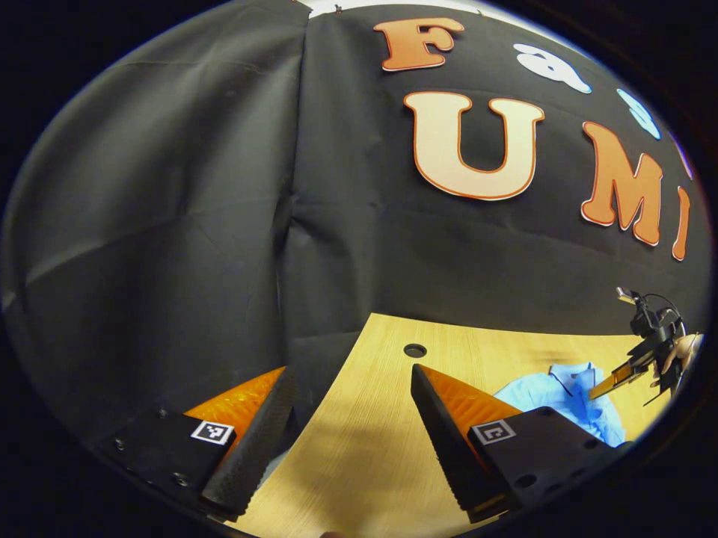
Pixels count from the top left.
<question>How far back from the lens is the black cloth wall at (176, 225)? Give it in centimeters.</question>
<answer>31.9 centimeters</answer>
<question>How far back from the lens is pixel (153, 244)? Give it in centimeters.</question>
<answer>29.3 centimeters</answer>
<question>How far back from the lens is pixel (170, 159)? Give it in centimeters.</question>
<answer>27.2 centimeters</answer>
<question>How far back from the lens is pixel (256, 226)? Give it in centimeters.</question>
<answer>44.1 centimeters</answer>
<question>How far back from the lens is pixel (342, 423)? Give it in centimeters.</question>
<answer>31.2 centimeters</answer>
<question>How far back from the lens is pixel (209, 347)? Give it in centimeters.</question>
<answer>40.5 centimeters</answer>
